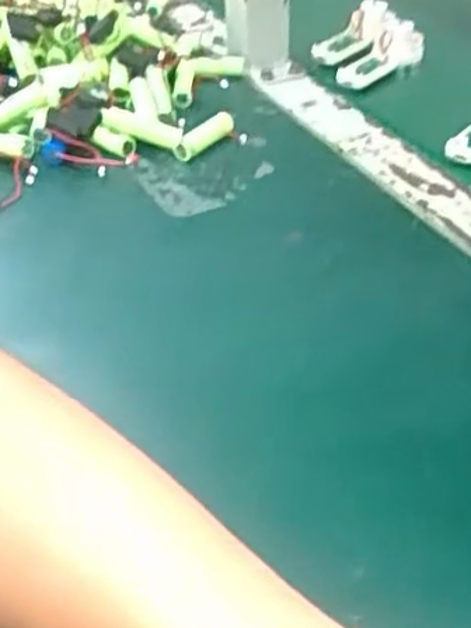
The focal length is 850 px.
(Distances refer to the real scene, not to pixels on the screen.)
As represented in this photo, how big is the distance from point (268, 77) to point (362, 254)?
24.5 cm

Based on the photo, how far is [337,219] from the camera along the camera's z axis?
0.516m

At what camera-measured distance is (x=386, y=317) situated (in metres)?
0.481

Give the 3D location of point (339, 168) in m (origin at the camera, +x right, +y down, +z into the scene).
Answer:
(0.068, -0.093, 0.559)

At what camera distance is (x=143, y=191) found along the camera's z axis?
541 mm

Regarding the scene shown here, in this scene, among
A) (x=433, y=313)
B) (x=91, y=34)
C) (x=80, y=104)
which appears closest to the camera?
(x=433, y=313)

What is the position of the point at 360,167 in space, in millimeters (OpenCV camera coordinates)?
(81, -94, 557)

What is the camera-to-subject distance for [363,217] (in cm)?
51.3

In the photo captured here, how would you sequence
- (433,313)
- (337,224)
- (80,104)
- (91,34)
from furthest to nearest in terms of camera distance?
(91,34)
(80,104)
(337,224)
(433,313)

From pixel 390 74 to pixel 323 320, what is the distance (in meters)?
0.293

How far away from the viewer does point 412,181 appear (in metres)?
0.554

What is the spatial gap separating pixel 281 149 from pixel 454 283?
6.82 inches

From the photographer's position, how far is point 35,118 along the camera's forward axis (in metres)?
0.579

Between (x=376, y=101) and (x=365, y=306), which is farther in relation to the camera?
(x=376, y=101)

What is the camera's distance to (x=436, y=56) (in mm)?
961

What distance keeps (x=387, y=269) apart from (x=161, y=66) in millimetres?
268

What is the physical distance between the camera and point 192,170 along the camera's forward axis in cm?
55.7

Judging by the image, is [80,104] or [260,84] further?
[260,84]

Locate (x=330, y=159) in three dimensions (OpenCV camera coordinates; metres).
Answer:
(0.063, -0.101, 0.570)

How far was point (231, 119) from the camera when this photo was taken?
0.590 metres

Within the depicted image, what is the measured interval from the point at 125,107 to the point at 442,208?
0.754 ft

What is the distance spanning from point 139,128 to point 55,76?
0.078 m
